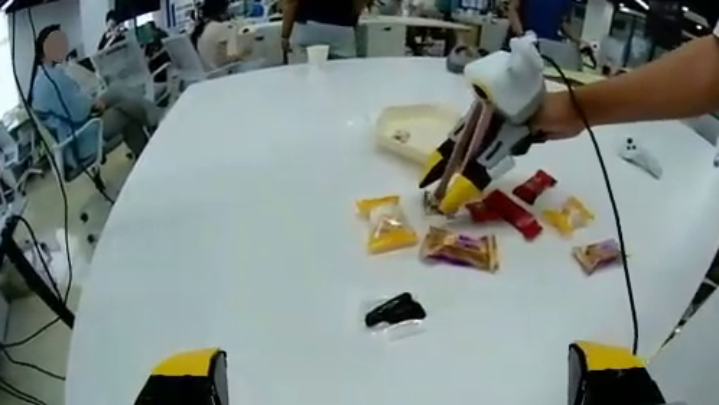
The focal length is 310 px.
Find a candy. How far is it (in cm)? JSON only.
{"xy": [443, 246], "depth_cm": 30.7}
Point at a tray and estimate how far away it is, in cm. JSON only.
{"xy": [407, 130], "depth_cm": 54.4}
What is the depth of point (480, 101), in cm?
31.2
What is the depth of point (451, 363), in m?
0.227
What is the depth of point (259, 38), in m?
2.177
